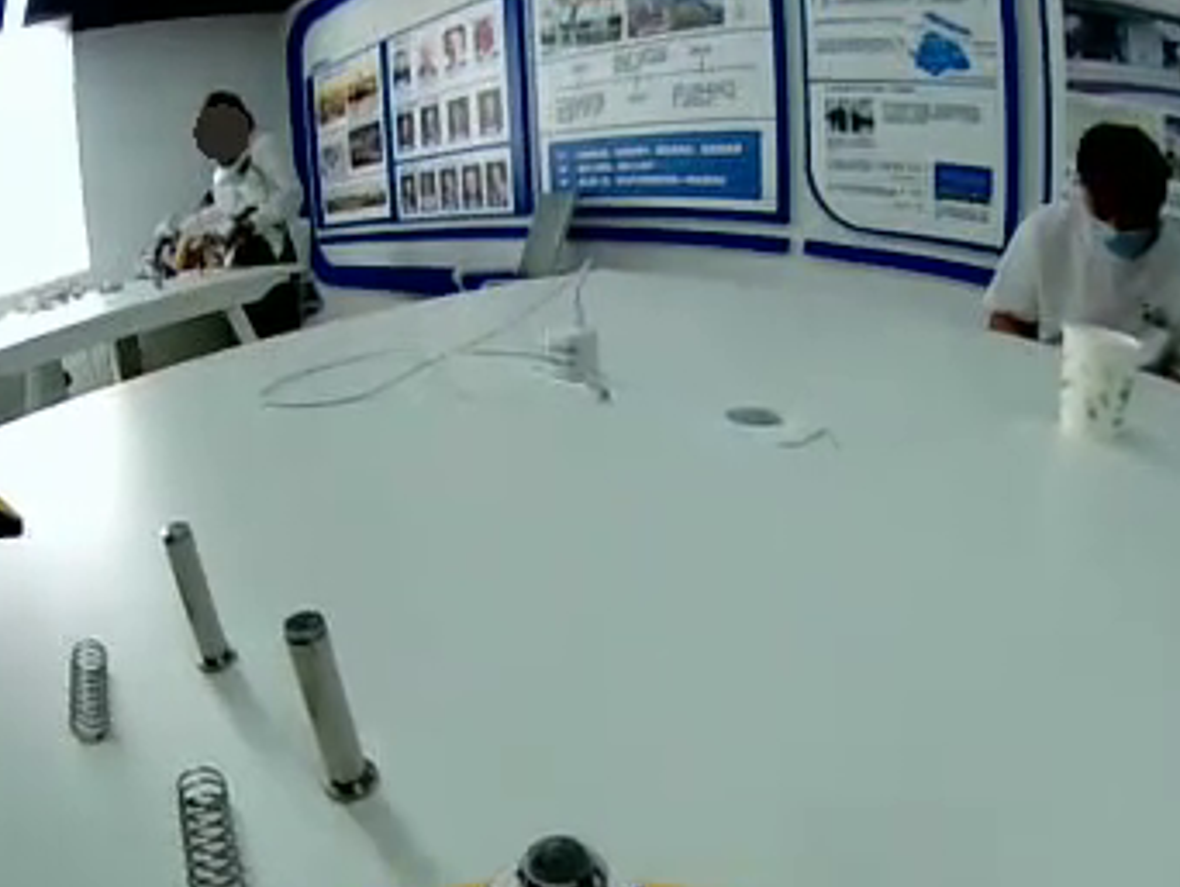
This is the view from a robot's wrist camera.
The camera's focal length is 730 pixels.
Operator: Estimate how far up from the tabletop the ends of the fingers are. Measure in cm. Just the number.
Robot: 4
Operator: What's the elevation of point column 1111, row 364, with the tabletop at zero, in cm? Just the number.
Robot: 6
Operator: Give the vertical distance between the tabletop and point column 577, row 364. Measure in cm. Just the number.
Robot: 2
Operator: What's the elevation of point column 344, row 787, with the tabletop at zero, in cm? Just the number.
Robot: 0
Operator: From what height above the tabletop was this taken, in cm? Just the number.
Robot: 16
